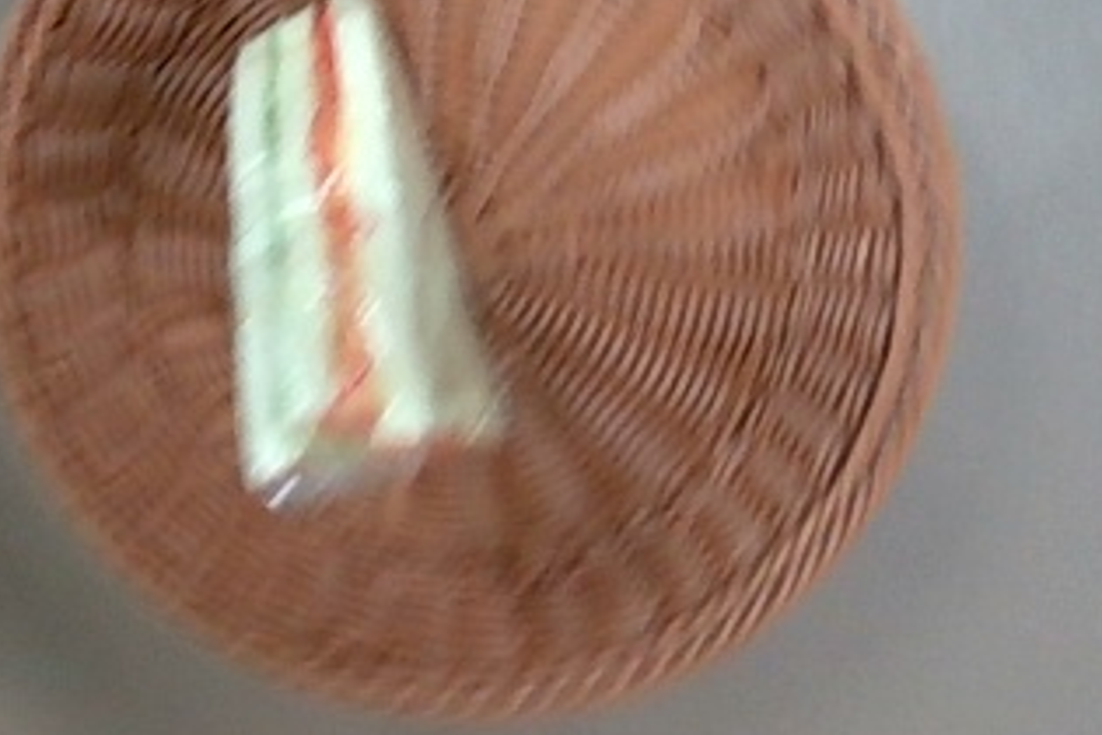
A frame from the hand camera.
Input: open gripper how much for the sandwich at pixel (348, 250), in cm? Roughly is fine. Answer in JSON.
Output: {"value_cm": 6}
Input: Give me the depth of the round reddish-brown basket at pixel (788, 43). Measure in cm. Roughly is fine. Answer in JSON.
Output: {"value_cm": 39}
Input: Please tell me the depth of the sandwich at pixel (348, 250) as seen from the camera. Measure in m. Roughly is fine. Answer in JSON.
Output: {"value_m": 0.36}
